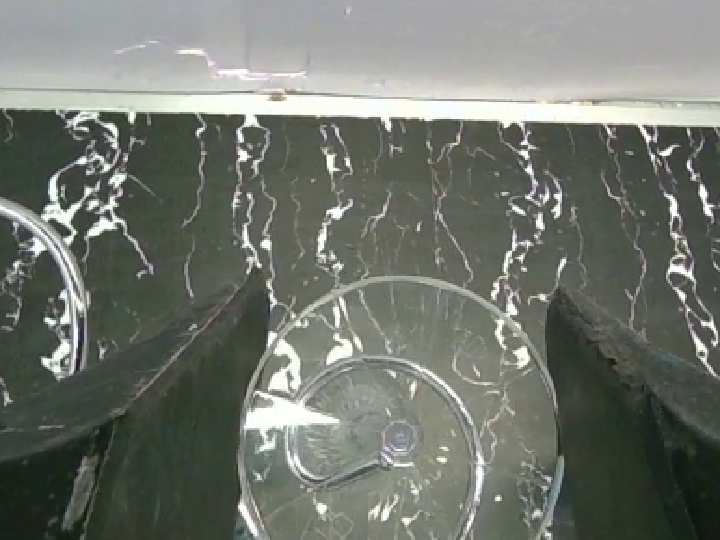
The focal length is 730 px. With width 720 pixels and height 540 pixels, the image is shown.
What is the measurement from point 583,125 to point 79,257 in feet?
1.325

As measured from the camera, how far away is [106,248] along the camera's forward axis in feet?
1.669

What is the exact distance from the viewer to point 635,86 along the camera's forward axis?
1.975ft

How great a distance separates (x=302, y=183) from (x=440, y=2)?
0.164 metres

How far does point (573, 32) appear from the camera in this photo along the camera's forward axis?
0.520m

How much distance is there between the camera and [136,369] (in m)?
0.101

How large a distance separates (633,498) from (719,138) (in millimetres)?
637

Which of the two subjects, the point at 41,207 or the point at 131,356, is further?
the point at 41,207

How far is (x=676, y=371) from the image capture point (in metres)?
0.095

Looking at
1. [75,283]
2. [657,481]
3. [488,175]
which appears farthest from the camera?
[488,175]

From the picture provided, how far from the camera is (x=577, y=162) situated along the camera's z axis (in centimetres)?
58.8

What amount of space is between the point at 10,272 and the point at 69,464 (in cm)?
48.2

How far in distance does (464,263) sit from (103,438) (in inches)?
19.18

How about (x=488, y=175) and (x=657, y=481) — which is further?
(x=488, y=175)

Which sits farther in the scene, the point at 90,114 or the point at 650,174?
the point at 650,174

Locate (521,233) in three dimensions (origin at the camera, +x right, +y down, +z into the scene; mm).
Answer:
(127, -28, 564)

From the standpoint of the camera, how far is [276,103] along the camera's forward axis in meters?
0.555

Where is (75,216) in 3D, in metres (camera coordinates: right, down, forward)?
(-0.194, -0.037, 0.510)

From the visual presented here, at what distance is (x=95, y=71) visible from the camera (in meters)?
0.525

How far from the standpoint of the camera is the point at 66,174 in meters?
0.516

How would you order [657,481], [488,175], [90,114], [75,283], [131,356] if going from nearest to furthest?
1. [657,481]
2. [131,356]
3. [75,283]
4. [90,114]
5. [488,175]

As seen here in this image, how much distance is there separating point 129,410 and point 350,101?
1.657ft

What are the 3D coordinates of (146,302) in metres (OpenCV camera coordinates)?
(-0.143, 0.021, 0.505)
